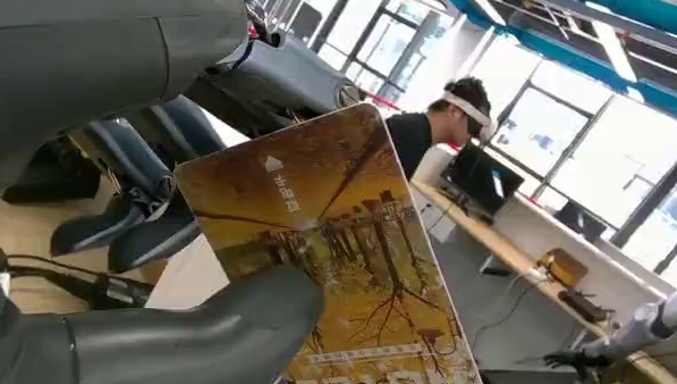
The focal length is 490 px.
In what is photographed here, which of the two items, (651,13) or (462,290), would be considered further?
(651,13)

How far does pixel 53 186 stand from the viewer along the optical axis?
2.203ft

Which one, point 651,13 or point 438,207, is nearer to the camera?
point 438,207

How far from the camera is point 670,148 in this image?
4.38 metres

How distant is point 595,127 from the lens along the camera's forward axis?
179.51 inches

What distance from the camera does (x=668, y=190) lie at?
14.453ft

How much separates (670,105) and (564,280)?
286.0 cm

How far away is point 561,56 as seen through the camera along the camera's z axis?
4635mm

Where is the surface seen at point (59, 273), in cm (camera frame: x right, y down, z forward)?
(-32.8, 9.5, 55.7)

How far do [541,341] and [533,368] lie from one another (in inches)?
5.52

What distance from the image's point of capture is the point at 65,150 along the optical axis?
2.391ft

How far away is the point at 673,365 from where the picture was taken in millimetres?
1994

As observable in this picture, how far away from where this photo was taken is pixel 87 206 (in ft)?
2.40

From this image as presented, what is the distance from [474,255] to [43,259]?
232.7 cm

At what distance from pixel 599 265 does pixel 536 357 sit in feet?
1.74

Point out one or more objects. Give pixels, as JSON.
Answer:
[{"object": "golden-brown card", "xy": [340, 268]}]

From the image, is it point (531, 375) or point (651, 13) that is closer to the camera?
point (531, 375)

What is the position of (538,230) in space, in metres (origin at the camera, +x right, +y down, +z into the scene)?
(1.037, 0.198, 2.628)
